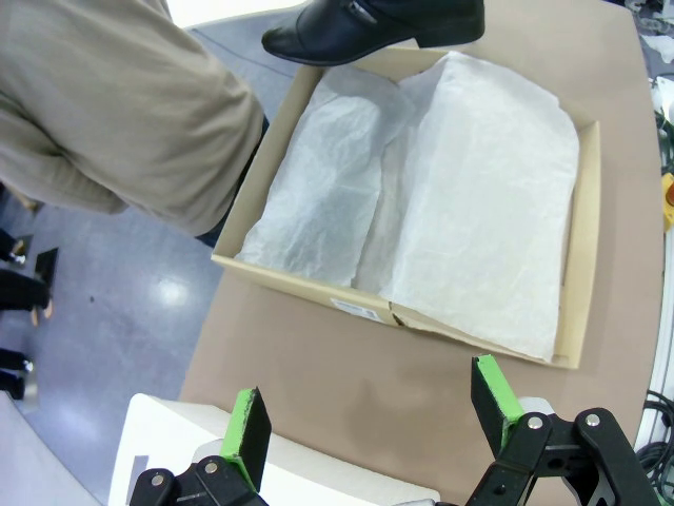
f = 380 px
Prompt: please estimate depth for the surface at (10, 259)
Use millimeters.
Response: 2313mm

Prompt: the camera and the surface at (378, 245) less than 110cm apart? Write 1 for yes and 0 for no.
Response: 1

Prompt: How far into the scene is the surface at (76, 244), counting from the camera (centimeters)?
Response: 219.2cm

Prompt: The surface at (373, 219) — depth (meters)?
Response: 0.503m

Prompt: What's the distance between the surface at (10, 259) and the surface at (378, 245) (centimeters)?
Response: 327.8cm

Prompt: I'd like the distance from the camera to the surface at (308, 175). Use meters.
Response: 0.450m

